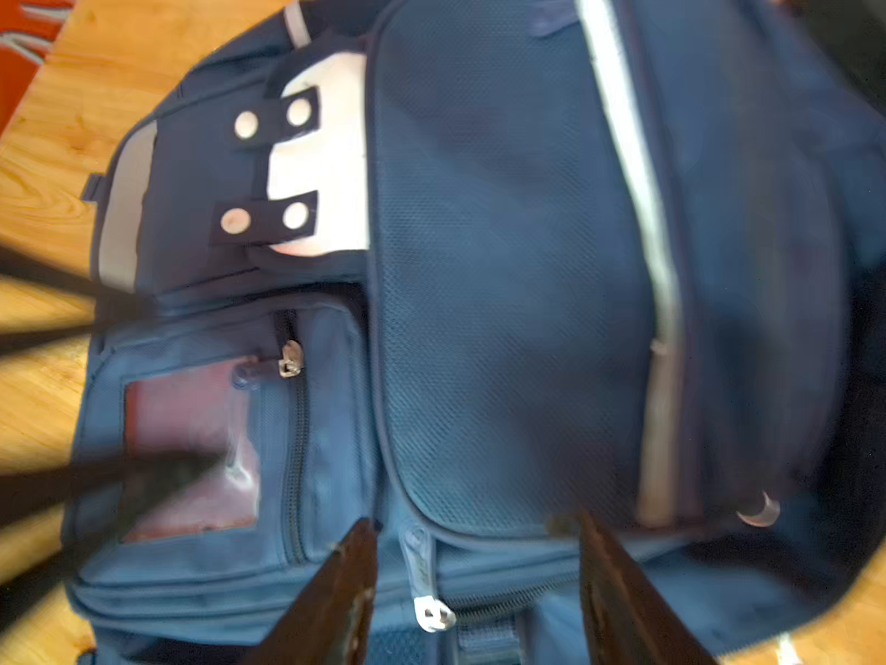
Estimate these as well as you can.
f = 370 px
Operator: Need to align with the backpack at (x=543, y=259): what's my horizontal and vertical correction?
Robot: It needs 2.9 centimetres to the right and 4.0 centimetres up.
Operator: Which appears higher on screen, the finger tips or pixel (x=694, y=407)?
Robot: Pixel (x=694, y=407) is higher in the 2D image.
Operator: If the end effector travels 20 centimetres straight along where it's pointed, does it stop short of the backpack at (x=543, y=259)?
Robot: no
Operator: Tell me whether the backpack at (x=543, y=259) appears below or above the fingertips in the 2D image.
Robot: In the 2D image, the backpack at (x=543, y=259) is above the fingertips.
